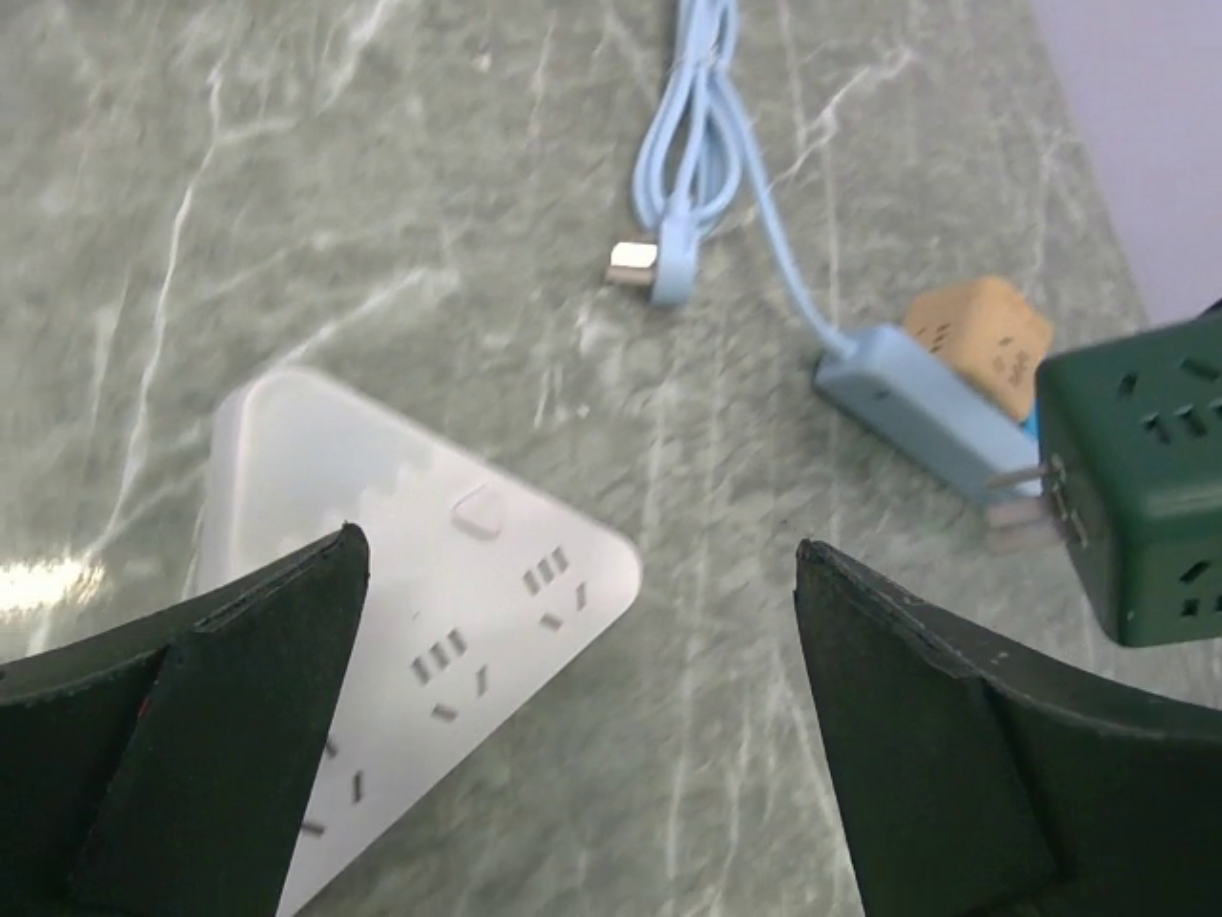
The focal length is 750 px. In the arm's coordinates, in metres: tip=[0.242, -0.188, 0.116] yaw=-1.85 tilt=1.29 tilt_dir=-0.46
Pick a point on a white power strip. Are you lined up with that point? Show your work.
White power strip: pixel (493, 581)
Going straight down, the gripper lands at: (452, 601)
Gap right in the picture ~ 0.011 m
Gap up in the picture ~ 0.007 m
Picture right, in the arm's axes = (cos(yaw), sin(yaw)) = (cos(-1.85), sin(-1.85)) = (-0.276, -0.961)
Picture up, in the arm's axes = (-sin(yaw), cos(yaw)) = (0.961, -0.276)
Move = gap right * picture right + gap up * picture up = 0.011 * (-0.276, -0.961) + 0.007 * (0.961, -0.276) = (0.004, -0.013) m
Target = tip + move = (0.242, -0.188) + (0.004, -0.013) = (0.246, -0.201) m
Distance to move = sqrt(0.004**2 + (-0.013)**2) = 0.014 m
Lined up (within 0.02 m)? 0.014 < 0.02, so yes
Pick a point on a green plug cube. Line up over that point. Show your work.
Green plug cube: pixel (1131, 405)
Going straight down, the gripper lands at: (452, 601)
Gap right in the picture ~ 0.100 m
Gap up in the picture ~ 0.034 m
Picture right, in the arm's axes = (cos(yaw), sin(yaw)) = (cos(-1.85), sin(-1.85)) = (-0.276, -0.961)
Picture up, in the arm's axes = (-sin(yaw), cos(yaw)) = (0.961, -0.276)
Move = gap right * picture right + gap up * picture up = 0.100 * (-0.276, -0.961) + 0.034 * (0.961, -0.276) = (0.005, -0.105) m
Target = tip + move = (0.242, -0.188) + (0.005, -0.105) = (0.247, -0.293) m
Distance to move = sqrt(0.005**2 + (-0.105)**2) = 0.105 m
Already lined up (within 0.02 m)? 0.105 >= 0.02, so no
